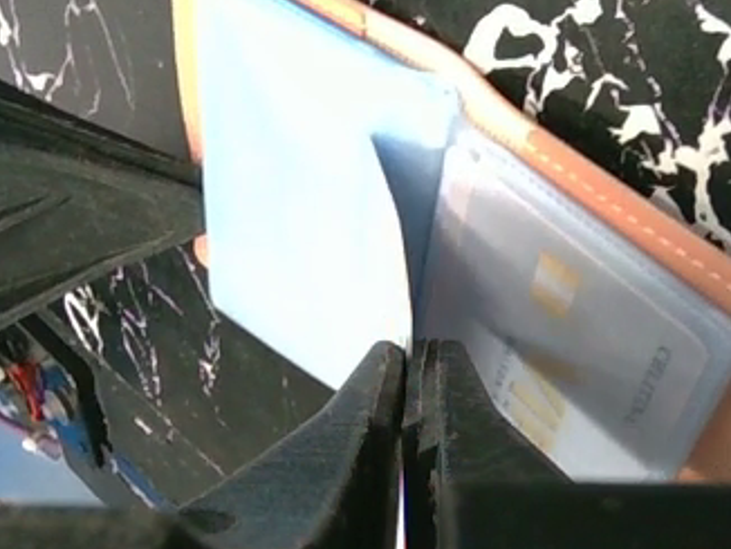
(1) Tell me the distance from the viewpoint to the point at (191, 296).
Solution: Depth: 28.5 cm.
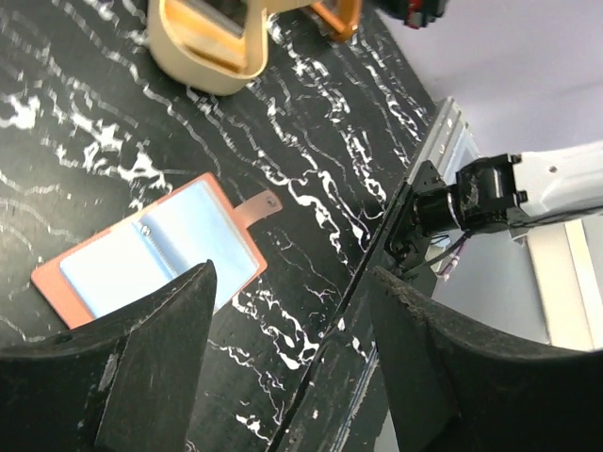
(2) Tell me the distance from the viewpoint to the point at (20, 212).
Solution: Depth: 23.9 cm.
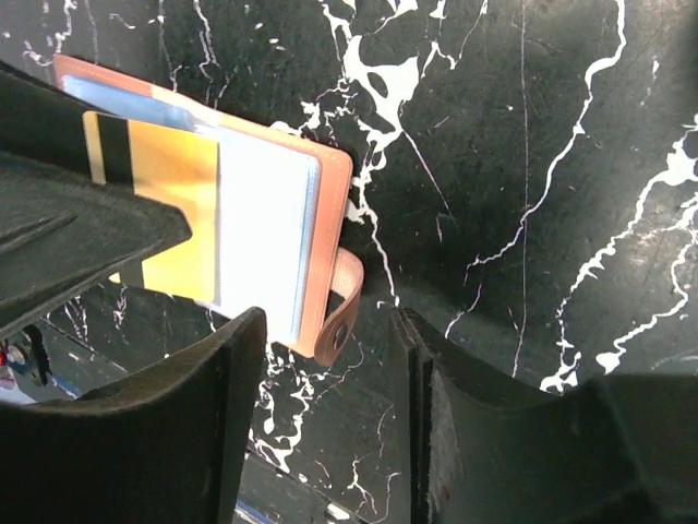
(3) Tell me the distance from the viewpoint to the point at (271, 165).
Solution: Depth: 16.8 cm.
